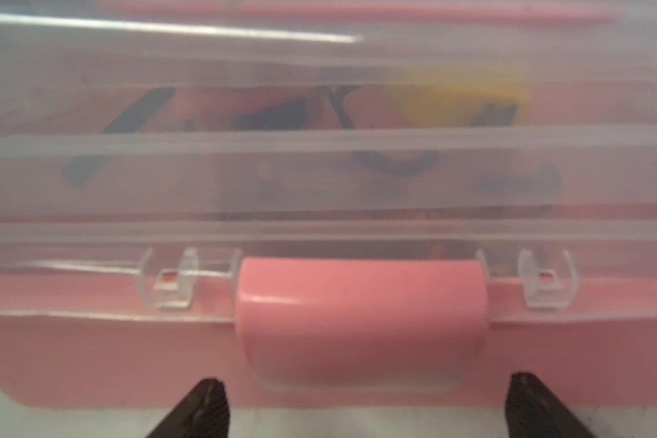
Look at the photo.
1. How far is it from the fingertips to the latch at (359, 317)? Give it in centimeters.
3
